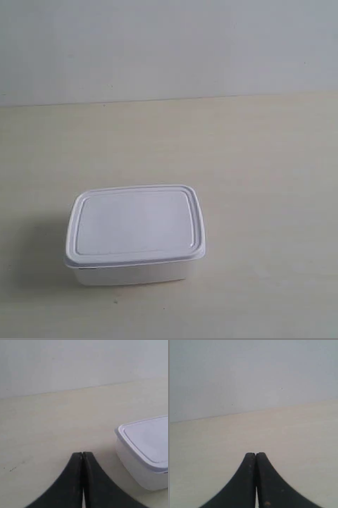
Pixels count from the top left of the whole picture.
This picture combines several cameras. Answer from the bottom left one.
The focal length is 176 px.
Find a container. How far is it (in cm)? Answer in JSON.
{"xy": [158, 448], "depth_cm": 32.0}
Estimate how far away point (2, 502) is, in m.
0.30
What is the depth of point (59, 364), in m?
0.64
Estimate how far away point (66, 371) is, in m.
0.66
